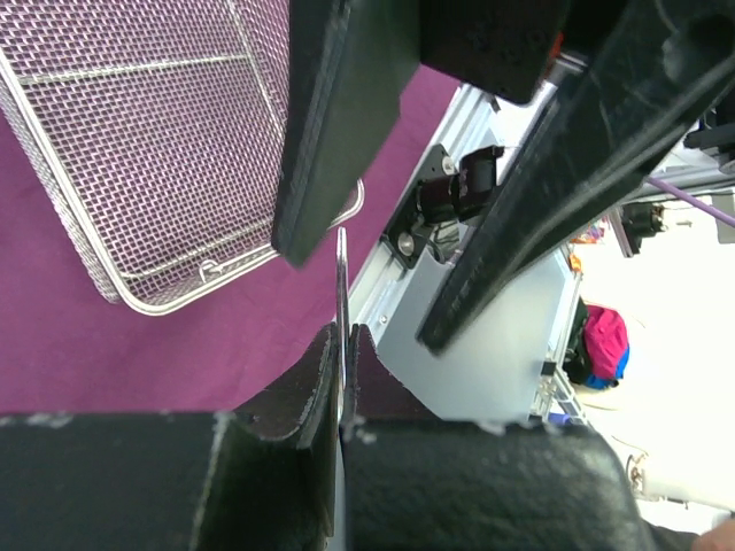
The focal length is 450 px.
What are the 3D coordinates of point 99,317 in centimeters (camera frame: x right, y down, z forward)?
(-19.9, 2.7, 33.5)

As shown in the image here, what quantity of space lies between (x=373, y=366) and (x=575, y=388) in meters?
1.59

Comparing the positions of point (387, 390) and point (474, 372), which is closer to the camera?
point (387, 390)

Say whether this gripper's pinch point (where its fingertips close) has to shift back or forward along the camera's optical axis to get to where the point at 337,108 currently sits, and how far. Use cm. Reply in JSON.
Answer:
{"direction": "back", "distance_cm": 4.6}

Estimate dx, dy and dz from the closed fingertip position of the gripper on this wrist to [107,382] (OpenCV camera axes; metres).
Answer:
(-0.189, 0.060, 0.187)

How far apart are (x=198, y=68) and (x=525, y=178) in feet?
1.31

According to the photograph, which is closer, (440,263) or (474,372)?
(440,263)

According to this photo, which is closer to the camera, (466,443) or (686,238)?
(466,443)

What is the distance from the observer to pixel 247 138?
436 millimetres

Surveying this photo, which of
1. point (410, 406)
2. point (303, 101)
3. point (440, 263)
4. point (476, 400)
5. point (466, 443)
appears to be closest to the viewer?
point (466, 443)

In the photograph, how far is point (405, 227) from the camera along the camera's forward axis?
59.5 centimetres

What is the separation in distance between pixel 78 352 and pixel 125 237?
9.3 cm

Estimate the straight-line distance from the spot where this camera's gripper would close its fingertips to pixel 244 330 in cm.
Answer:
29.6

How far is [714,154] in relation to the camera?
350 millimetres

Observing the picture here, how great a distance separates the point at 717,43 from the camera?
0.07m

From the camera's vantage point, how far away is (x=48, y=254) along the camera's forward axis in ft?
1.03

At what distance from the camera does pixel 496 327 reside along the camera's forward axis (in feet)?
2.52

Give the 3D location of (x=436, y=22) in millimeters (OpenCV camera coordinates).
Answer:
(20, -72, 125)

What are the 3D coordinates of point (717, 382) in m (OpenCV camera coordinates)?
(1.056, 0.306, 1.338)

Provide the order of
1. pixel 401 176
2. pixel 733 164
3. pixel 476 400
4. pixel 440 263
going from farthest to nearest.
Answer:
1. pixel 476 400
2. pixel 440 263
3. pixel 401 176
4. pixel 733 164

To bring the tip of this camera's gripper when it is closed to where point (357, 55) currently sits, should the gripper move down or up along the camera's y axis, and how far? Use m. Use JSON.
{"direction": "up", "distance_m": 0.067}

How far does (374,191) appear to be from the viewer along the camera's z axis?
0.56m

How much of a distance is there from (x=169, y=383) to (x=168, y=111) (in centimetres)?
22.9

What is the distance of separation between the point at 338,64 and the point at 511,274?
0.06m

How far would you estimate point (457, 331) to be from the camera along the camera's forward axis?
10.7cm

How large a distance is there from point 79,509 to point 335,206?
0.11 m

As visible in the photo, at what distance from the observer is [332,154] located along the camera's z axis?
11.3 centimetres
